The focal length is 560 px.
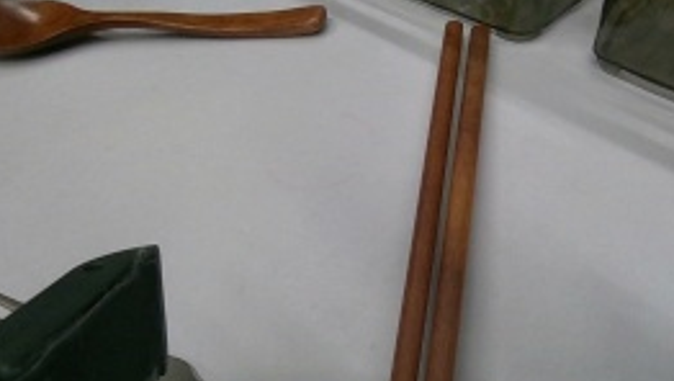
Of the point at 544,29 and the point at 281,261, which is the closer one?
the point at 281,261

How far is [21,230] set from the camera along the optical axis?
19.3cm

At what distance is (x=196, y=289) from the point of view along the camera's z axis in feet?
0.54

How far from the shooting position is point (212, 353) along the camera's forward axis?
0.485ft

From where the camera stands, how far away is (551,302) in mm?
143

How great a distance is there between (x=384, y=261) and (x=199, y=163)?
81 millimetres

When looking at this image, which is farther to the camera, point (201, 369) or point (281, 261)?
point (281, 261)

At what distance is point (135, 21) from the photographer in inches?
10.37

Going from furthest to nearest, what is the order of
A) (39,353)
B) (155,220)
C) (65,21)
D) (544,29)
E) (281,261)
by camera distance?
1. (65,21)
2. (544,29)
3. (155,220)
4. (281,261)
5. (39,353)

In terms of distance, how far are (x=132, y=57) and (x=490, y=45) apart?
15.7 cm

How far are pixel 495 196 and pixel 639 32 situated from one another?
77mm

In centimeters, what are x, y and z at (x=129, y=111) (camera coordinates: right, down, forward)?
(-8.2, -3.1, 23.1)

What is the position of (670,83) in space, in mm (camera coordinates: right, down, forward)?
(112, -36, 184)

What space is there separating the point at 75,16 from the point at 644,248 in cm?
25.6

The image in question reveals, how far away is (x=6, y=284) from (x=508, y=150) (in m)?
0.16

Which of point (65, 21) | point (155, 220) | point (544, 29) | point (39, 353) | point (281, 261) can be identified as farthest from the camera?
point (65, 21)

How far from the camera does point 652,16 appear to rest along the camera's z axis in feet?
0.58

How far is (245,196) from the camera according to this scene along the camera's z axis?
0.19 metres

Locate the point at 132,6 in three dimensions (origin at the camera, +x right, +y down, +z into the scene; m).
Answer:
(-0.103, -0.092, 0.295)

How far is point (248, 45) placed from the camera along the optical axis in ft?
0.83

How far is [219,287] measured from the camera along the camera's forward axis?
16.3cm

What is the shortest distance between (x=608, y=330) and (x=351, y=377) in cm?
6.6

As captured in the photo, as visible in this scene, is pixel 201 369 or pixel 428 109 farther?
pixel 428 109
